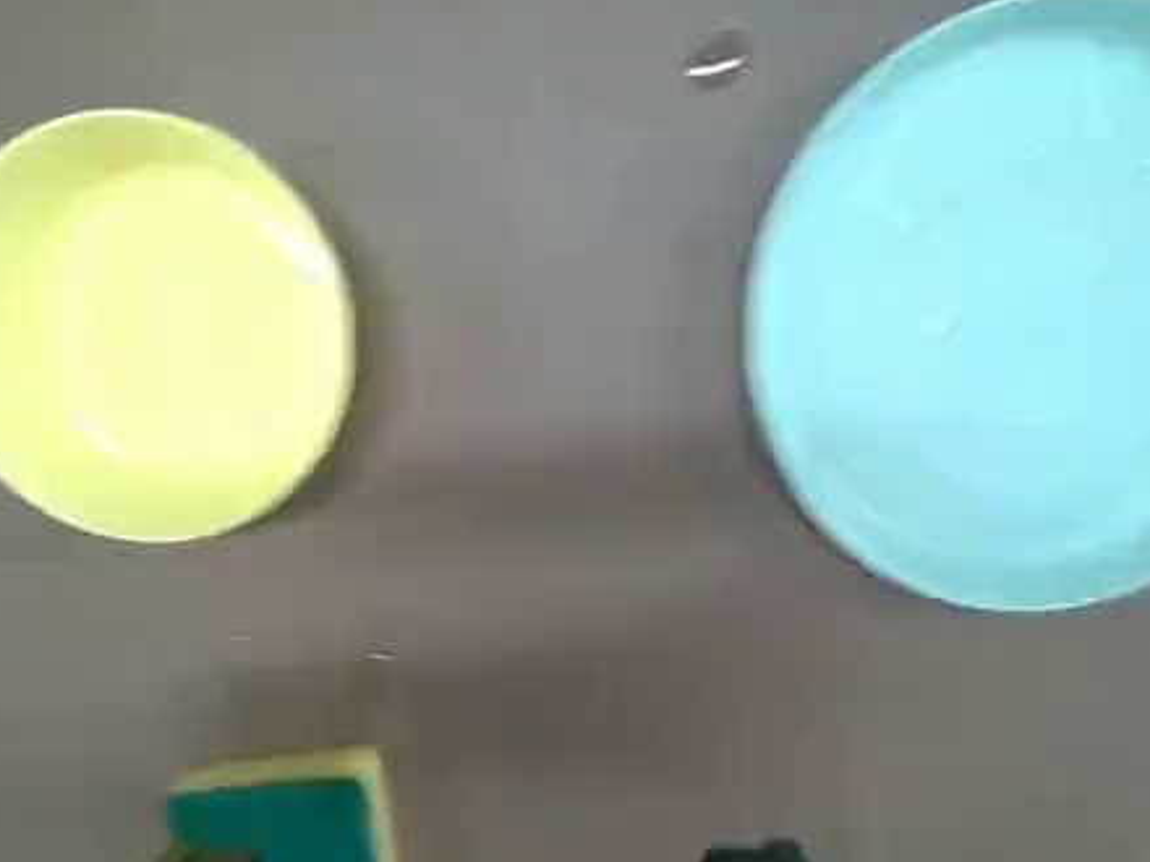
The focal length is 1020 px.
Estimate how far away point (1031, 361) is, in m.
0.32
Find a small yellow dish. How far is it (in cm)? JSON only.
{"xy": [139, 301], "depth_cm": 31.5}
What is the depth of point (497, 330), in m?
0.32
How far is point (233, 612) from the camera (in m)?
0.34
